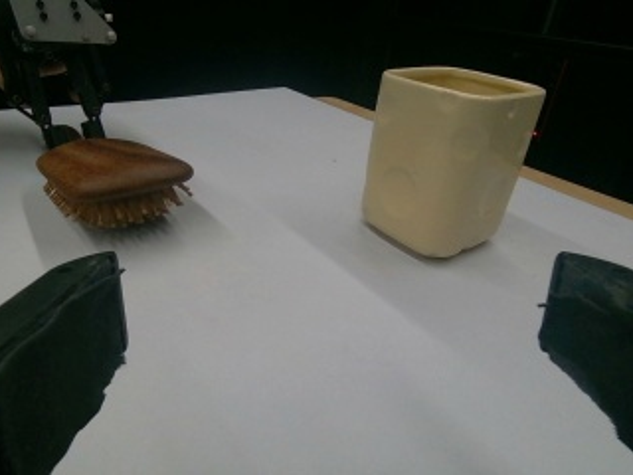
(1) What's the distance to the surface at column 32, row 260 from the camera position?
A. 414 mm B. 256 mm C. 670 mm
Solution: B
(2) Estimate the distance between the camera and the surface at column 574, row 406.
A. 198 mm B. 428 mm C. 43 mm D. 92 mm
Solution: A
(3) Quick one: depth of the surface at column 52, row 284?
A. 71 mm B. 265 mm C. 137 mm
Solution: A
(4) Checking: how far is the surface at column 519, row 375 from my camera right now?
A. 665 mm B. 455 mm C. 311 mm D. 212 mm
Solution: D
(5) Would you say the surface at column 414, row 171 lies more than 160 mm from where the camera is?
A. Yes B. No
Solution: A
